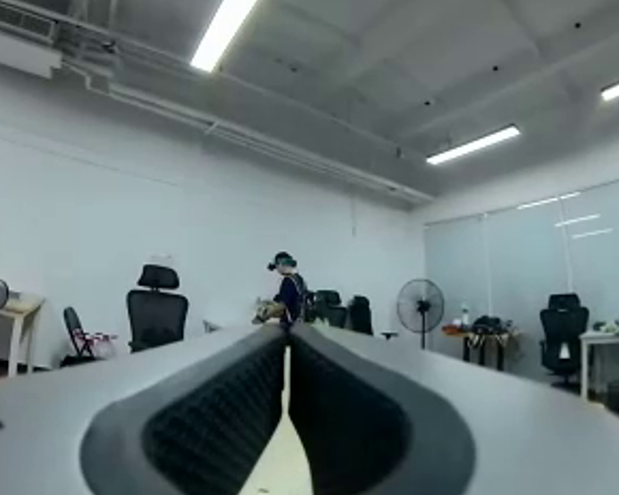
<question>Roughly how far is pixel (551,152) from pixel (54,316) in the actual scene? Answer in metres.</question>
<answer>6.079 metres</answer>
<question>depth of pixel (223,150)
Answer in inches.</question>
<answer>146.9 inches</answer>
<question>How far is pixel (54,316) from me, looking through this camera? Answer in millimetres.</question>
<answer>2609 millimetres</answer>
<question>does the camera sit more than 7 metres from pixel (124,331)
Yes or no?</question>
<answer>no</answer>
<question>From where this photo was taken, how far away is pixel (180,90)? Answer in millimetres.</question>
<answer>3354 millimetres</answer>
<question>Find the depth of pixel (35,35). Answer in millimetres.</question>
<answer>1906 millimetres</answer>
